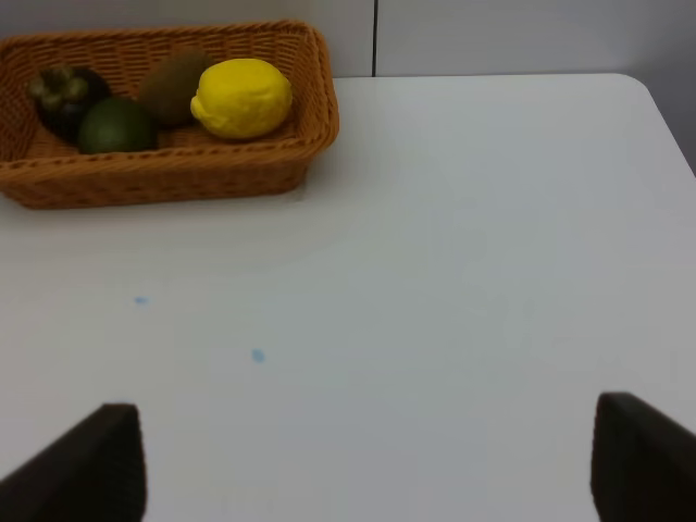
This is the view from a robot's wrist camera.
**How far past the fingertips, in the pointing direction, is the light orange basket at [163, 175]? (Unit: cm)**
around 39.3 cm

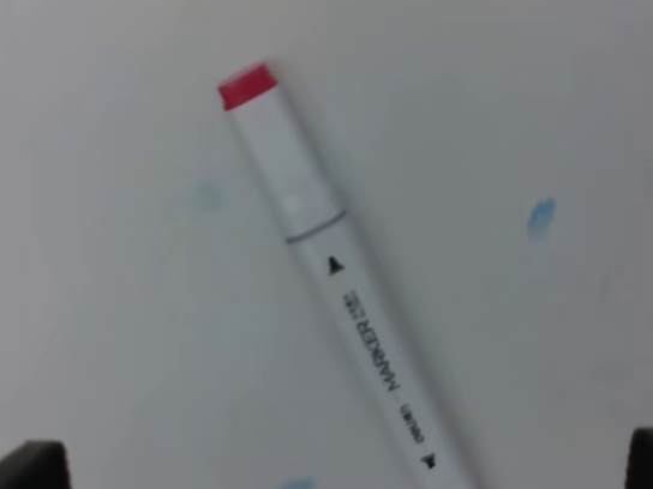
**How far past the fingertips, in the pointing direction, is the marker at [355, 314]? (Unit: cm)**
around 7.9 cm

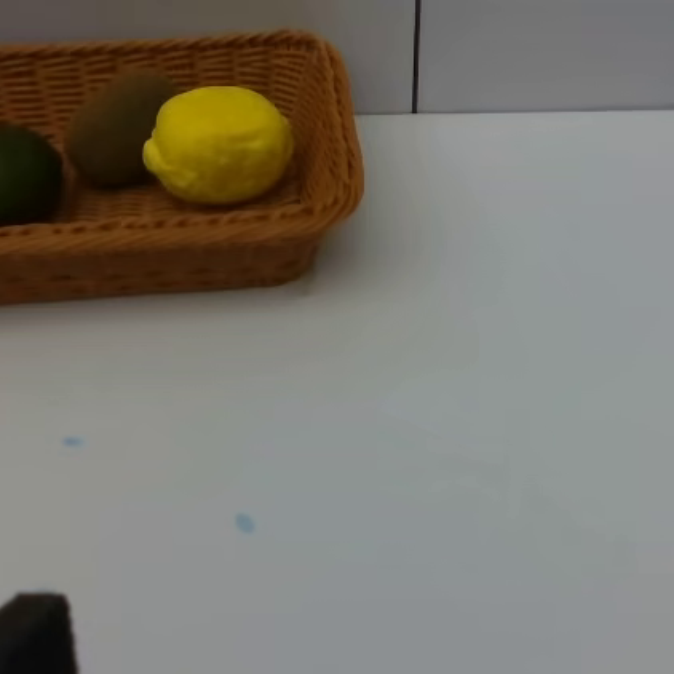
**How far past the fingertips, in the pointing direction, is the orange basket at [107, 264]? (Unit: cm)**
around 39.7 cm

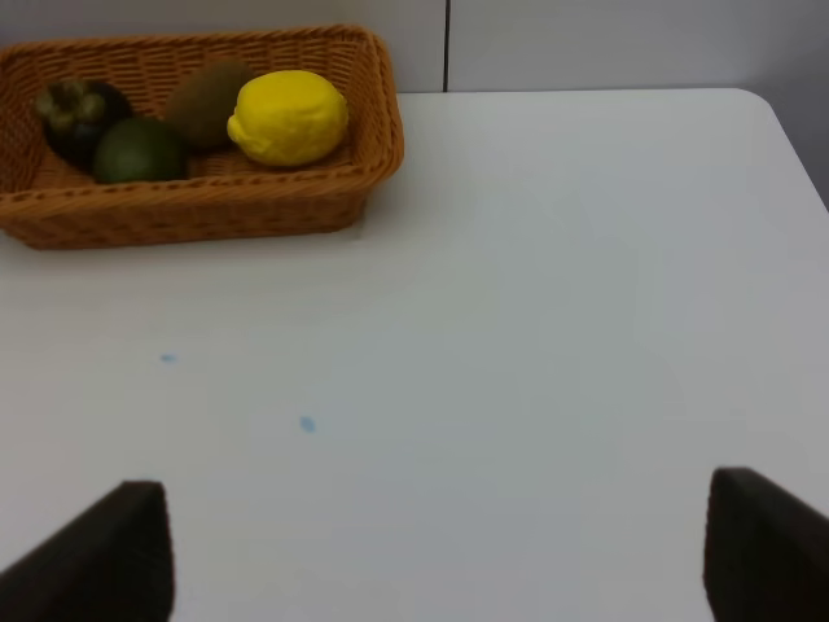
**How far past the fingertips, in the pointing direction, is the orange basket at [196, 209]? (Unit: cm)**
around 39.3 cm

